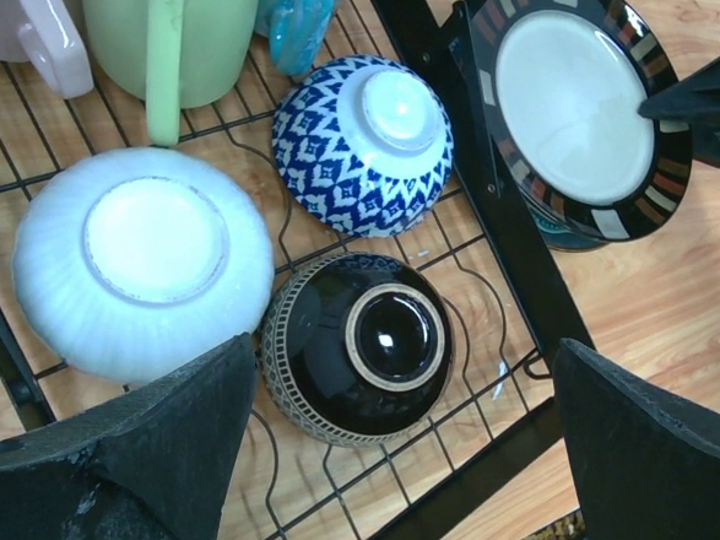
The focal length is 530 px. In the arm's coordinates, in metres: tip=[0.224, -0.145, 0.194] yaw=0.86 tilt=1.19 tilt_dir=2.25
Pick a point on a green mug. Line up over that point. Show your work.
Green mug: at (171, 53)
Spot straight below the gripper: (297, 377)
Gap right in the image: about -0.073 m
Gap up in the image: about 0.131 m
Image right, in the arm's axes = (cos(yaw), sin(yaw)) = (cos(0.86), sin(0.86)) = (0.652, 0.758)
Image up, in the arm's axes = (-sin(yaw), cos(yaw)) = (-0.758, 0.652)
Move = gap right * image right + gap up * image up = -0.073 * (0.652, 0.758) + 0.131 * (-0.758, 0.652) = (-0.147, 0.030) m
Target = tip + move = (0.224, -0.145) + (-0.147, 0.030) = (0.077, -0.115) m
Length of the move = sqrt((-0.147)^2 + 0.030^2) = 0.150 m
Lined up to begin with (within 0.02 m)? 0.150 >= 0.02, so no
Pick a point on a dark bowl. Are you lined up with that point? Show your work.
Dark bowl: at (358, 341)
Spot straight below the gripper: (297, 377)
Gap right in the image: about 0.023 m
Gap up in the image: about 0.016 m
Image right, in the arm's axes = (cos(yaw), sin(yaw)) = (cos(0.86), sin(0.86)) = (0.652, 0.758)
Image up, in the arm's axes = (-sin(yaw), cos(yaw)) = (-0.758, 0.652)
Move = gap right * image right + gap up * image up = 0.023 * (0.652, 0.758) + 0.016 * (-0.758, 0.652) = (0.003, 0.028) m
Target = tip + move = (0.224, -0.145) + (0.003, 0.028) = (0.227, -0.117) m
Length of the move = sqrt(0.003^2 + 0.028^2) = 0.028 m
Lined up (within 0.02 m)? 0.028 >= 0.02, so no
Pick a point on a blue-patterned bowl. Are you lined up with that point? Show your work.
Blue-patterned bowl: at (362, 123)
Spot straight below the gripper: (297, 377)
Gap right in the image: about 0.022 m
Gap up in the image: about 0.135 m
Image right, in the arm's axes = (cos(yaw), sin(yaw)) = (cos(0.86), sin(0.86)) = (0.652, 0.758)
Image up, in the arm's axes = (-sin(yaw), cos(yaw)) = (-0.758, 0.652)
Move = gap right * image right + gap up * image up = 0.022 * (0.652, 0.758) + 0.135 * (-0.758, 0.652) = (-0.088, 0.105) m
Target = tip + move = (0.224, -0.145) + (-0.088, 0.105) = (0.136, -0.040) m
Length of the move = sqrt((-0.088)^2 + 0.105^2) = 0.137 m
Lined up (within 0.02 m)? 0.137 >= 0.02, so no
